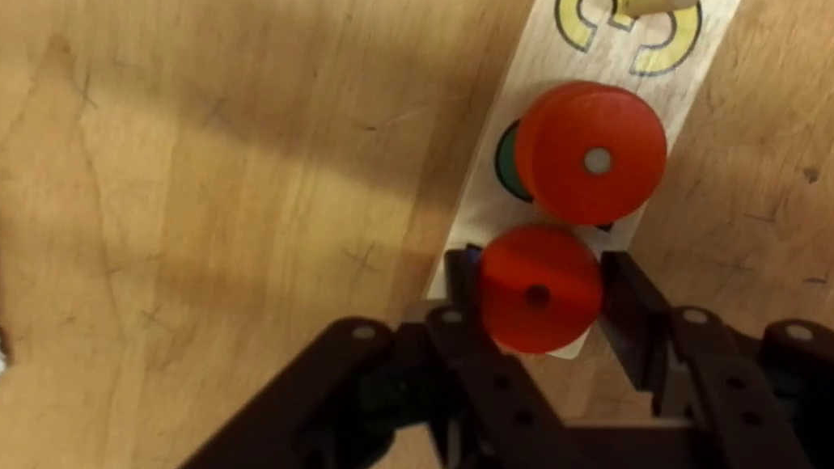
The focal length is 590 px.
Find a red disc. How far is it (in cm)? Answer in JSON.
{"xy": [562, 293], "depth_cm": 16.1}
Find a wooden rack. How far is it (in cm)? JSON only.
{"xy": [543, 66], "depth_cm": 16.9}
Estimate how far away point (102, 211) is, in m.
0.187
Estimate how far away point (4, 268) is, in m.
0.192
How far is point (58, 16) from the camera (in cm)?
17.1
